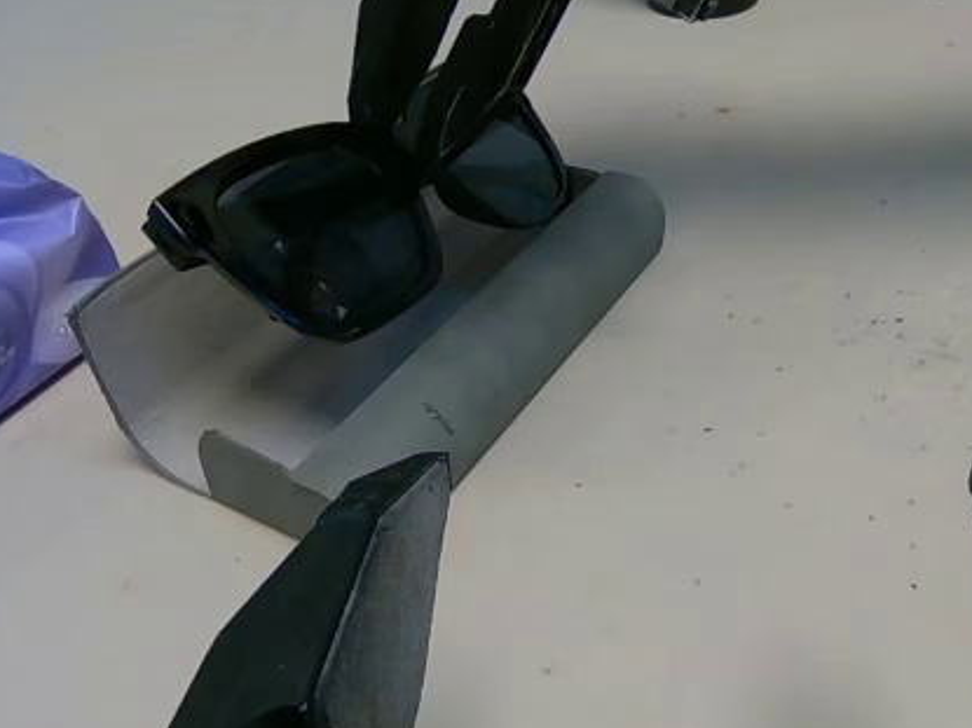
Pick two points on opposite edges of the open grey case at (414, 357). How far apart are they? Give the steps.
Actual size: about 13.2 cm
Edges: (115, 416), (598, 321)
Size in pixels = sqrt((598 - 115)^2 + (416 - 321)^2) = 492 px
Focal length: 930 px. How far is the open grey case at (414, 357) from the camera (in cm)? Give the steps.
Depth = focal length * actual size / size in pixels = 930 * 13.2 / 492 = 25.0 cm
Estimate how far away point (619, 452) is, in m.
0.24
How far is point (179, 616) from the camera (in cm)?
20.8
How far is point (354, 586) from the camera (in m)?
0.09
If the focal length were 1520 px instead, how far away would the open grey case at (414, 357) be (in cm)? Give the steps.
Depth = focal length * actual size / size in pixels = 1520 * 13.2 / 492 = 40.8 cm
